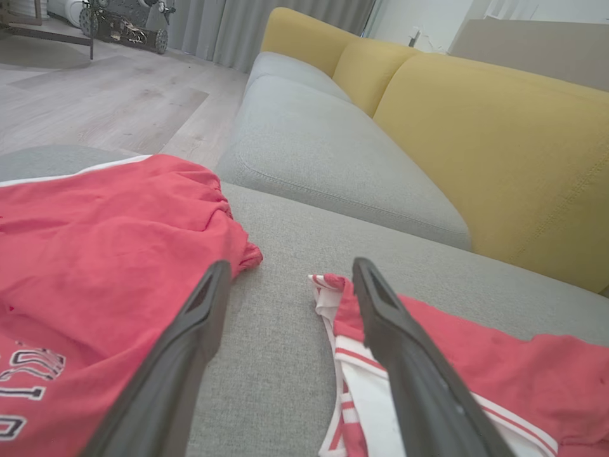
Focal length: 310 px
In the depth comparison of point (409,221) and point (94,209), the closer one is point (94,209).
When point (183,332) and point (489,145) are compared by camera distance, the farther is point (489,145).
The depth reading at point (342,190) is 59.8 cm.
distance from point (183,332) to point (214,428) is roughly 11.6 cm
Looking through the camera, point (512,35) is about 127.0 cm away.
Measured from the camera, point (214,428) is 15.5 cm away.
